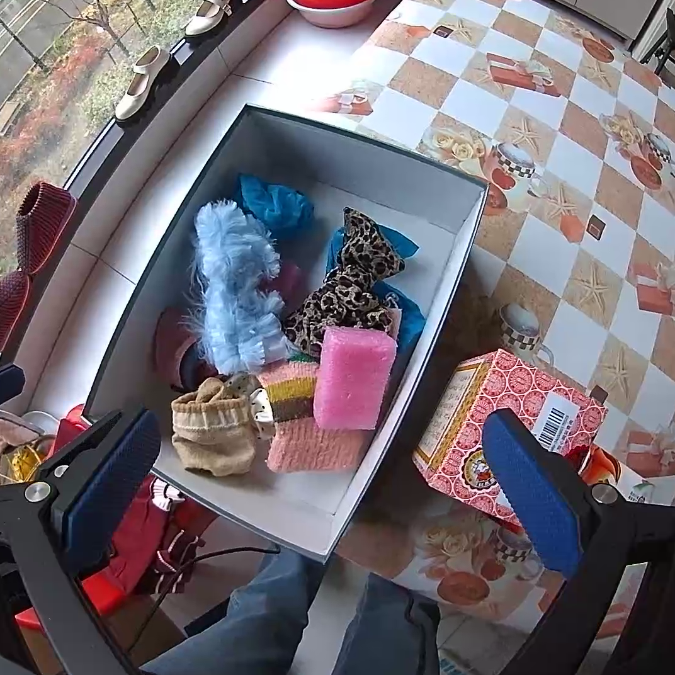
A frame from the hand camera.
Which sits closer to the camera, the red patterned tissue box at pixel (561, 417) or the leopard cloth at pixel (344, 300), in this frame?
red patterned tissue box

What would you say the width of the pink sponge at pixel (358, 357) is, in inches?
1.8

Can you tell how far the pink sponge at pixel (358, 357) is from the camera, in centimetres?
24.1

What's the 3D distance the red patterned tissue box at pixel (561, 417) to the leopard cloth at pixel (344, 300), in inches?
6.1

